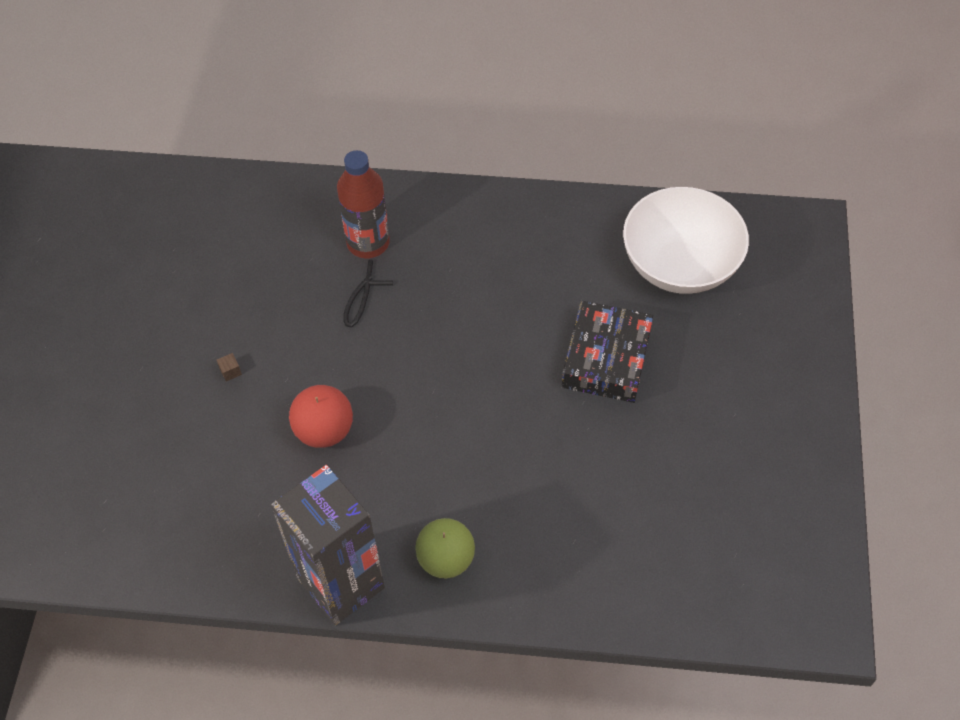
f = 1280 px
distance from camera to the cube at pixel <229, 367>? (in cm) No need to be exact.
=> 160 cm
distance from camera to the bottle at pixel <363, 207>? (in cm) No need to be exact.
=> 162 cm
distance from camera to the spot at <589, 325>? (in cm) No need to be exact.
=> 161 cm
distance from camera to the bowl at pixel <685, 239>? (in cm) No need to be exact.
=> 172 cm
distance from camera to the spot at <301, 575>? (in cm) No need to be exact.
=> 143 cm
